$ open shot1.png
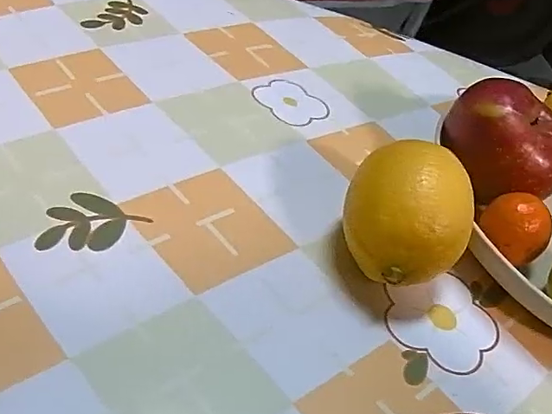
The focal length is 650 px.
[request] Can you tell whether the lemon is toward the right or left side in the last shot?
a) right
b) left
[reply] a
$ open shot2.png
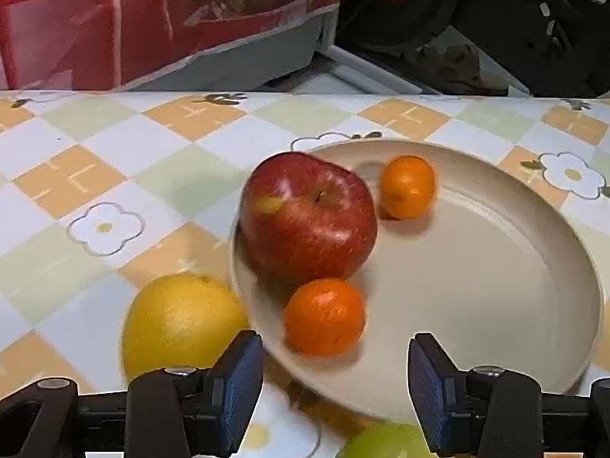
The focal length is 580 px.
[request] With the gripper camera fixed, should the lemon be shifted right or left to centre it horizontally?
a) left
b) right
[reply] b
